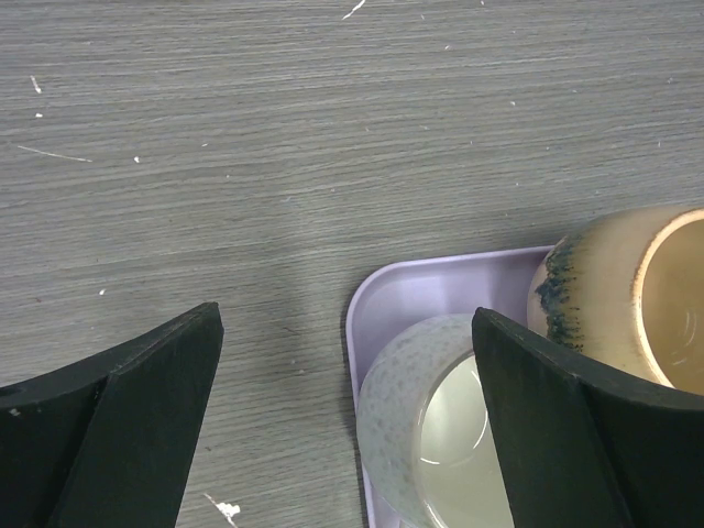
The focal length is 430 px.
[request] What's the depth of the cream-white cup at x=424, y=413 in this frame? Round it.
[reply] Depth: 0.15 metres.
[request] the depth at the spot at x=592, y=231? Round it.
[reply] 0.19 metres or so.
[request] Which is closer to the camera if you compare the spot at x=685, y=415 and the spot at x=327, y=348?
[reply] the spot at x=685, y=415
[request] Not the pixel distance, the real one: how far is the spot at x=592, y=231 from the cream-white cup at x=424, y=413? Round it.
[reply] About 0.12 metres apart.
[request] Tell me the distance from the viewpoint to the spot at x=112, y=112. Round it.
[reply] Maybe 0.23 metres.
